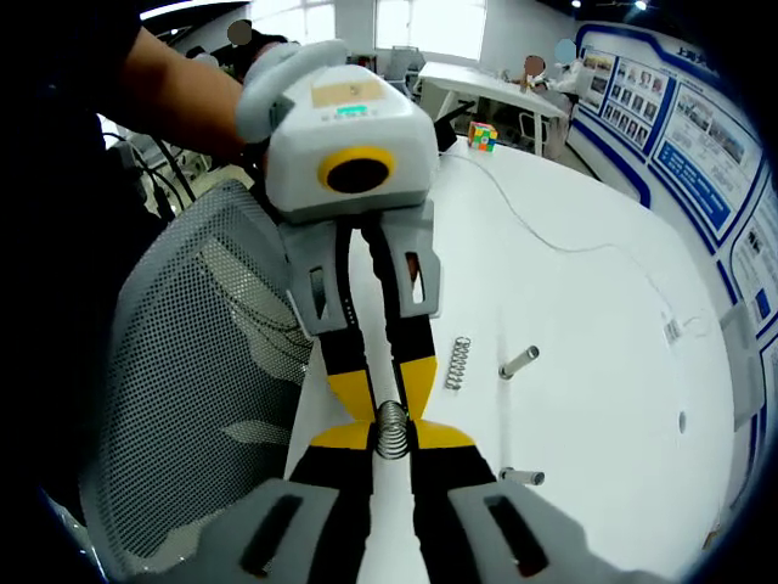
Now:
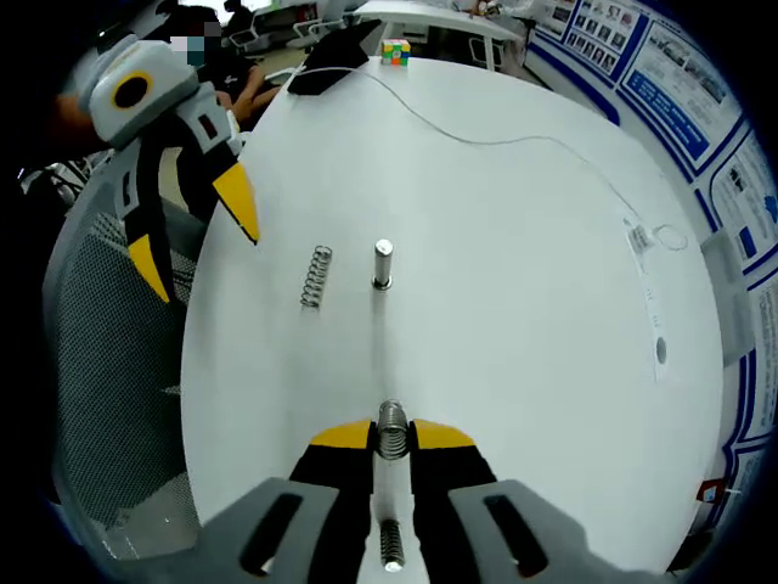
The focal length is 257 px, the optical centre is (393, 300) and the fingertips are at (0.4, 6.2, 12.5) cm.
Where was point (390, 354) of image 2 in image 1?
[511, 434]
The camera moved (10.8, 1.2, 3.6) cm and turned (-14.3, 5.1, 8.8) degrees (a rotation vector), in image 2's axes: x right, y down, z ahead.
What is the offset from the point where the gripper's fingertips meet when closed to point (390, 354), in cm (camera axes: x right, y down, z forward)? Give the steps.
Match in image 1: (511, 434)
Lens distortion: too large to triangulate
Depth by eye ≈ 19.6 cm
Right of the camera = (x - centre x) * depth / focal length = (390 - 393) * 19.6 / 257 = -0.2 cm
Down from the camera = (y - centre y) * depth / focal length = (354 - 300) * 19.6 / 257 = 4.1 cm
Offset = (right, down, depth) - fingertips = (-0.2, 4.1, 19.6) - (0.4, 6.2, 12.5) = (-0.6, -2.1, 7.1) cm
Is that point where the fingertips would close? no
